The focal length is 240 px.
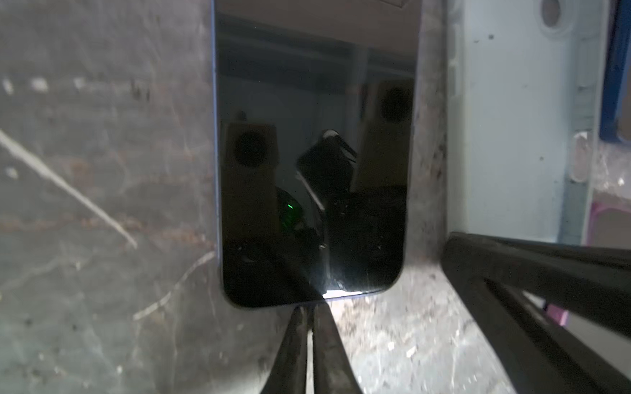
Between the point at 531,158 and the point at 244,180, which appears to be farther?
the point at 531,158

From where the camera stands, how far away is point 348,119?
91 mm

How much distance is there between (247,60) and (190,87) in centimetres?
2.0

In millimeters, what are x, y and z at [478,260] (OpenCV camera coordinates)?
(60, 22, 91)

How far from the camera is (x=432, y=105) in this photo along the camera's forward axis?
0.102 m

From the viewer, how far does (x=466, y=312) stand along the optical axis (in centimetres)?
12.3

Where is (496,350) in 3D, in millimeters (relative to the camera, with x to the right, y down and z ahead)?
(63, 50, 88)

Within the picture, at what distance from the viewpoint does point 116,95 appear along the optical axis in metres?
0.072

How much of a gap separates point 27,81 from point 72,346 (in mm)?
77

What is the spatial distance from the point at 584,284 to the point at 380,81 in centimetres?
8.1

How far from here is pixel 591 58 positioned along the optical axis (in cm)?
12.2

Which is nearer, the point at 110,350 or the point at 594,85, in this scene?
the point at 110,350

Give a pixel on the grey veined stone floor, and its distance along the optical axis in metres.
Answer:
(77,203), 0.073 metres

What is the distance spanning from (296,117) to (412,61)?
0.174 ft

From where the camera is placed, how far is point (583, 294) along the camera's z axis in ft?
0.205

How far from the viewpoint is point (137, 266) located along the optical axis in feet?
0.263

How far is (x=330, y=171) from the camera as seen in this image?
0.303 ft
